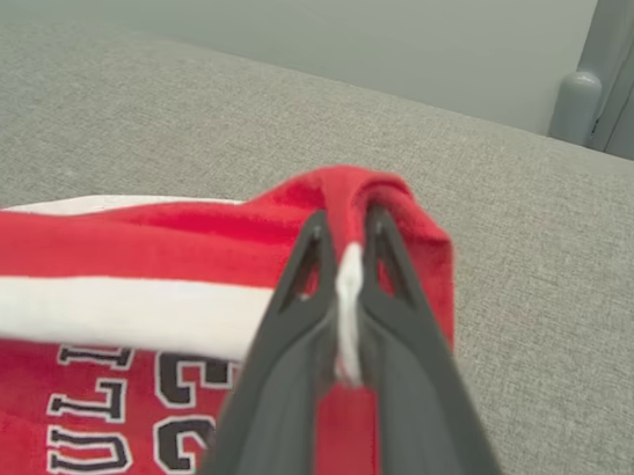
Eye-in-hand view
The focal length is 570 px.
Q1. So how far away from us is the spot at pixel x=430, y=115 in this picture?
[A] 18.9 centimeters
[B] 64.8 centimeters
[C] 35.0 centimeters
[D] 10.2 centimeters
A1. [C]

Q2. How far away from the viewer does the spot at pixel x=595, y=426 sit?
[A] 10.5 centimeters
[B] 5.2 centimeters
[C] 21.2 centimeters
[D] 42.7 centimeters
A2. [C]

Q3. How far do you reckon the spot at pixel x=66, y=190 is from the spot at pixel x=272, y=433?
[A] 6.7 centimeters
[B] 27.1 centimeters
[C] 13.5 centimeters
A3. [B]

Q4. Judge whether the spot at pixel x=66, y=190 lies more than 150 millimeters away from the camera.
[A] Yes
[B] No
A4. [A]

